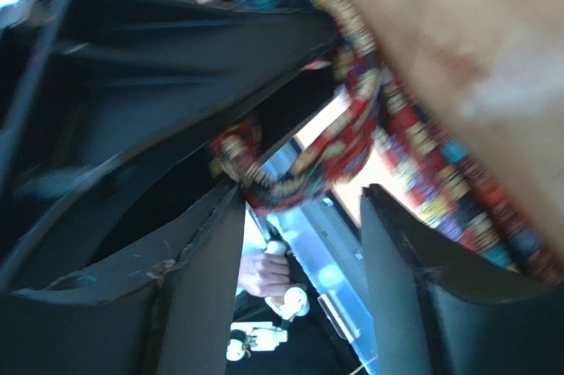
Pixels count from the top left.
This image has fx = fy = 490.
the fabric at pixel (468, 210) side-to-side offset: Right: 4.5 cm
